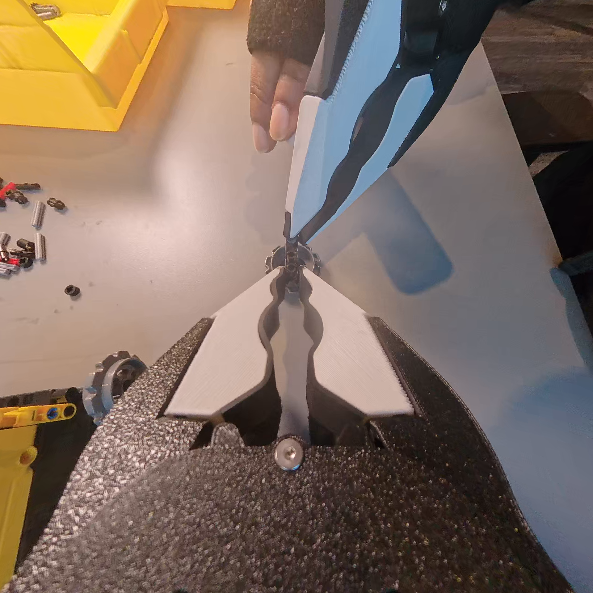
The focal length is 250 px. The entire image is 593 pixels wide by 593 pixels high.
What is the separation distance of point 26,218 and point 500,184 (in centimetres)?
39.2

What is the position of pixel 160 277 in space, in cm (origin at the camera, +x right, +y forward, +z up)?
(-10.0, 18.3, 1.4)

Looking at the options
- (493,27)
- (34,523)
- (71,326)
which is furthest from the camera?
(493,27)

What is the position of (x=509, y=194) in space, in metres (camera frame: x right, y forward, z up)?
(0.178, 0.208, 0.085)

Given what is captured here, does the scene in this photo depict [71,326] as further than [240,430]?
Yes

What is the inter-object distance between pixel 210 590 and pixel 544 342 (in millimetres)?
220

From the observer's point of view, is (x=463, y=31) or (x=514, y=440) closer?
(x=463, y=31)

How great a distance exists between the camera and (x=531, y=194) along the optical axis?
208mm

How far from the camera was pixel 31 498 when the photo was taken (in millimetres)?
110

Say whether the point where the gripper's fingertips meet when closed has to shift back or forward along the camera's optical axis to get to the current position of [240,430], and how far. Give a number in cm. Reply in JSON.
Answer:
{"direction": "back", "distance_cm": 8.2}

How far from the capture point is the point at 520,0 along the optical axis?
0.656ft

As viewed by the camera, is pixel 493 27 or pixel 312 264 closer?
pixel 312 264

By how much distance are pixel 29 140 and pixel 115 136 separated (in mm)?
77

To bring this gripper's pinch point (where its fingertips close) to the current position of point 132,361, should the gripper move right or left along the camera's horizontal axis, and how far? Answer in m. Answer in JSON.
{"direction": "left", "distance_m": 0.094}

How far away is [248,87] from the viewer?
0.839 feet

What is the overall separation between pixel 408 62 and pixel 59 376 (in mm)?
265

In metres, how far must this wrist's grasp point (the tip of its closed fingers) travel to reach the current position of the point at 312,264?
0.03

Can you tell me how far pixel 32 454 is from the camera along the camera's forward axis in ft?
0.36

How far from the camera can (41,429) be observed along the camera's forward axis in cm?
12.0

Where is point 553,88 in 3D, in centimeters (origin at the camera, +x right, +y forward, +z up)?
(133.2, 129.1, 107.8)

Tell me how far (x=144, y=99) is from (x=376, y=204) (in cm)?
25.3

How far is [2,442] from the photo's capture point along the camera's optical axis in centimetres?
10.0

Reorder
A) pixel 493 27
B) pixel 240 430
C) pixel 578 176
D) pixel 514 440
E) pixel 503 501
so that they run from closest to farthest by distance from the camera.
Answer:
pixel 503 501 → pixel 240 430 → pixel 514 440 → pixel 578 176 → pixel 493 27

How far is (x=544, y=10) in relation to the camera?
5.071 feet

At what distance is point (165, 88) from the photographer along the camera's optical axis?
0.837 feet

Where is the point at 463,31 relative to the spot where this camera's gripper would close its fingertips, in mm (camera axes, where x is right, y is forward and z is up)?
(76, -39, 106)

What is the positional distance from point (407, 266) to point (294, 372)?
114 millimetres
